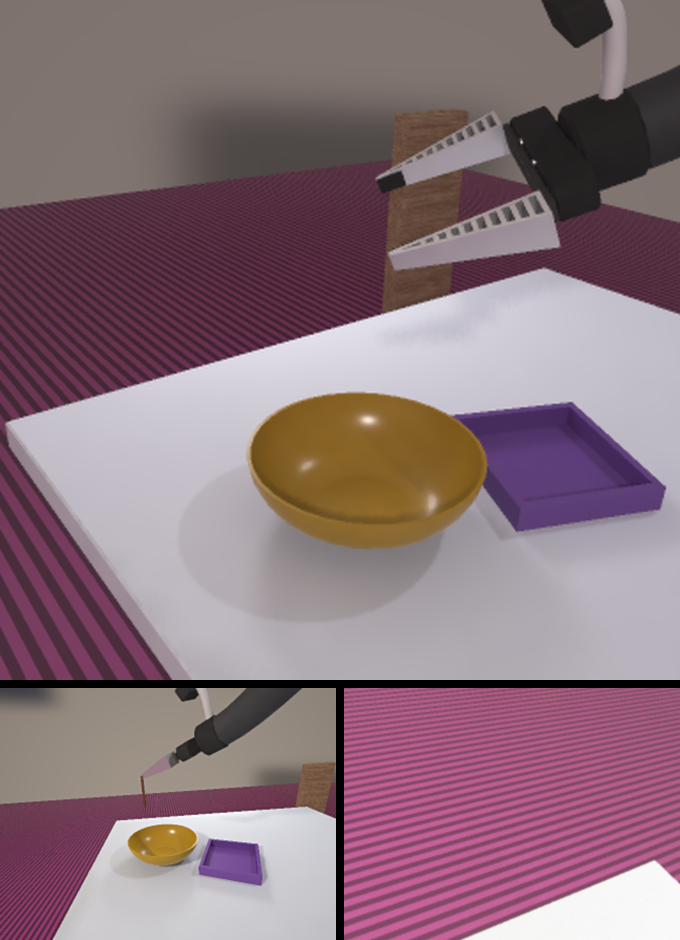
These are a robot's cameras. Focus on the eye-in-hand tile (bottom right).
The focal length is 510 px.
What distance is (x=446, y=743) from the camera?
2.390 m

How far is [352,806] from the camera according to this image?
1.971 meters

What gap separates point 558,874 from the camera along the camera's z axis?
1793 millimetres

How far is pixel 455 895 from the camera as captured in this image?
66.13 inches

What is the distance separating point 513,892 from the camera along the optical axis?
1.709 meters

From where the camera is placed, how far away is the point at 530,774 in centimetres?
227.0
